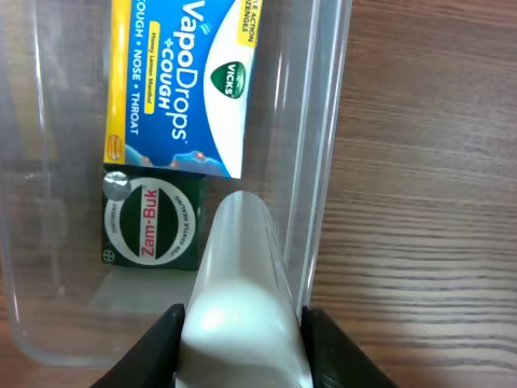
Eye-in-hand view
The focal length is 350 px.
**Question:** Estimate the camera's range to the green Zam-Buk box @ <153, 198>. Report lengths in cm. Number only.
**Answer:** 20.5

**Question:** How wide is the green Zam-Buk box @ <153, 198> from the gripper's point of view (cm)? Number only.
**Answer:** 5.8

